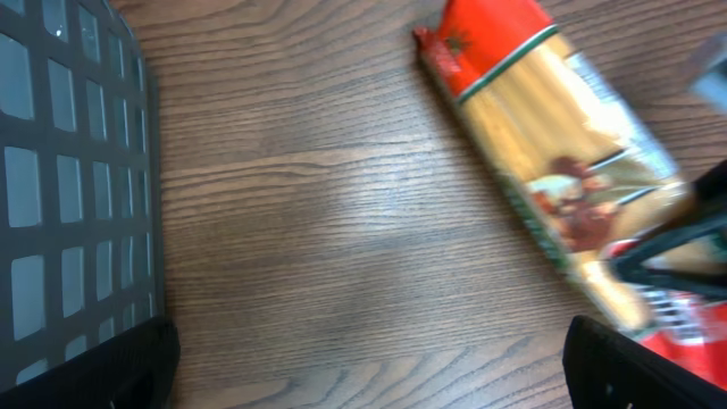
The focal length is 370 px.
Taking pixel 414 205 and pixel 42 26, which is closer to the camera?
pixel 42 26

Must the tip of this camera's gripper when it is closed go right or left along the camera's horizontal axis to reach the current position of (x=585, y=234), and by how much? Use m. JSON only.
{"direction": "right", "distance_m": 0.128}

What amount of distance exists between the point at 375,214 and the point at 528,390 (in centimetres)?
17.8

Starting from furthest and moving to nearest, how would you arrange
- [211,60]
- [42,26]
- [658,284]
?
[211,60] → [658,284] → [42,26]

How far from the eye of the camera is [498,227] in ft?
0.901

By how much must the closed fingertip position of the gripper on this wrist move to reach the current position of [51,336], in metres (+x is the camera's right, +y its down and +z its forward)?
(-0.116, 0.015, 0.040)

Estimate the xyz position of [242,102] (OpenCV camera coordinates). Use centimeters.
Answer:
(-8.8, -7.3, 26.2)

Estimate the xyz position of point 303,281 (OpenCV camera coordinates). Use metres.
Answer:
(-0.045, 0.055, 0.267)

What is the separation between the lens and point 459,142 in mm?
272

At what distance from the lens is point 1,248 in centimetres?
11.4

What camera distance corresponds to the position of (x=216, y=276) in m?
0.263

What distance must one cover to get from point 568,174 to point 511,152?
34mm

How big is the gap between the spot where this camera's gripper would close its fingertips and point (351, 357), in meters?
0.191

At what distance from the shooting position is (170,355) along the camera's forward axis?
0.085 m

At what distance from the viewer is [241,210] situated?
0.865ft

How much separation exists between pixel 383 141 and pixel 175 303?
0.621 ft

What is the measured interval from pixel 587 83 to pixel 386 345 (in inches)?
8.41

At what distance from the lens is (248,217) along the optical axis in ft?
0.866

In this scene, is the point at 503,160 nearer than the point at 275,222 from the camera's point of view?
Yes

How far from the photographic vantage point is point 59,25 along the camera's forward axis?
0.480ft

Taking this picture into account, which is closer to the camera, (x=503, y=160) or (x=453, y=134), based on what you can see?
(x=503, y=160)

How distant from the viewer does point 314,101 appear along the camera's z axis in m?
0.265

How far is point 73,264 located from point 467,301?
0.777ft

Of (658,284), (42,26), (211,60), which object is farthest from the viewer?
(211,60)

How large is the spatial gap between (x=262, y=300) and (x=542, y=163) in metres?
0.207

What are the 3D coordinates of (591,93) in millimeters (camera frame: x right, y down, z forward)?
(126, -62, 204)

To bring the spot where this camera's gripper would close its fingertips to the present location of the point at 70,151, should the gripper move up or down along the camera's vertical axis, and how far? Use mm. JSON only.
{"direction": "up", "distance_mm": 56}
